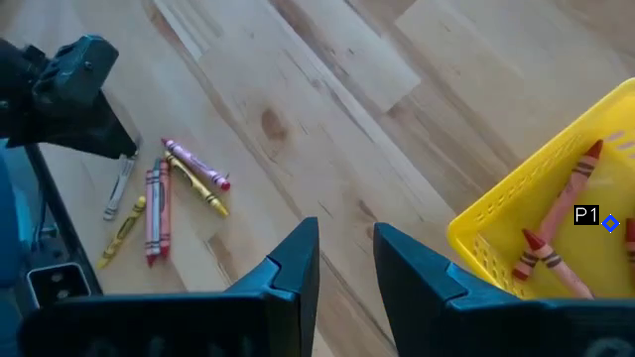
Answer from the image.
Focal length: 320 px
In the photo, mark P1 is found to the right of the gripper.
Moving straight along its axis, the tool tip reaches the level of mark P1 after 66 mm.
